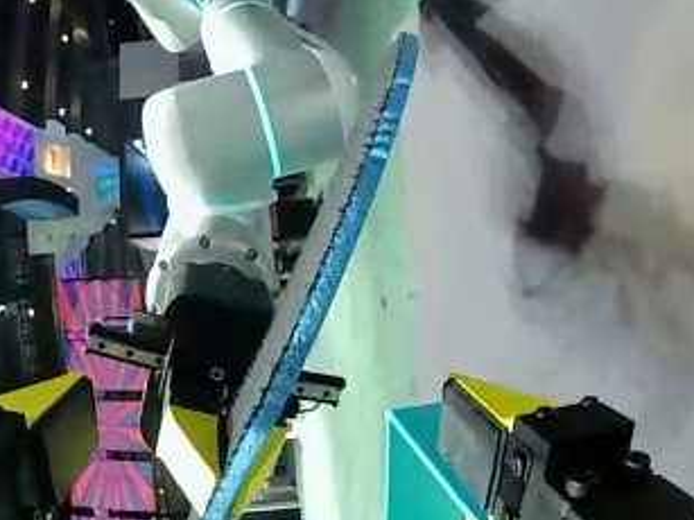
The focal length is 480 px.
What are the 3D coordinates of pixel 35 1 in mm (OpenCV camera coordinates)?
(-4476, -3713, 5108)

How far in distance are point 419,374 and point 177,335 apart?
75.2cm

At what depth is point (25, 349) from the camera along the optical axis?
18.488ft

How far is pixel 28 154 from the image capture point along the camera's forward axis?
203.49 inches

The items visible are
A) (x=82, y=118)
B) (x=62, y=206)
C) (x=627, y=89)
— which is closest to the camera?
(x=627, y=89)

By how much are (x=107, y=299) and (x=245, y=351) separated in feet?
21.501

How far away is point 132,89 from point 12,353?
4.080 meters

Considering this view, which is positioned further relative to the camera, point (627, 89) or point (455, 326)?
point (455, 326)

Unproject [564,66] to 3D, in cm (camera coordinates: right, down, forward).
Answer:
(22.2, -18.4, 41.5)

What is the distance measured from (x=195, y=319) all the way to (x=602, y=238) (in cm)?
36.0

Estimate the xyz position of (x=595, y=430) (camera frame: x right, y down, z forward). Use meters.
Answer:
(0.043, 0.030, 0.071)

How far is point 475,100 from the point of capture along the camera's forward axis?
607mm

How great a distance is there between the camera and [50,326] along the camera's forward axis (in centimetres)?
582.0

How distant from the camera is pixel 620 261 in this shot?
1.248 ft

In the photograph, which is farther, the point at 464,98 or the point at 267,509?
the point at 267,509

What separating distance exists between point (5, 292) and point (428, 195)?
6.433m

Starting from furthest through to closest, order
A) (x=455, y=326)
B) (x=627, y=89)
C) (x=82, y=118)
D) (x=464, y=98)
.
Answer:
(x=82, y=118) → (x=455, y=326) → (x=464, y=98) → (x=627, y=89)

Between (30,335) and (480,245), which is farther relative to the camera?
(30,335)

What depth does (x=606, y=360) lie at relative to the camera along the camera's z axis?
40.3 centimetres

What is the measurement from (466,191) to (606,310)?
1.043ft

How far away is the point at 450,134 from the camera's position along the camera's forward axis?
699mm

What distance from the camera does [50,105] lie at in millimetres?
5865

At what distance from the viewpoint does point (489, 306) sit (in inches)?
24.96
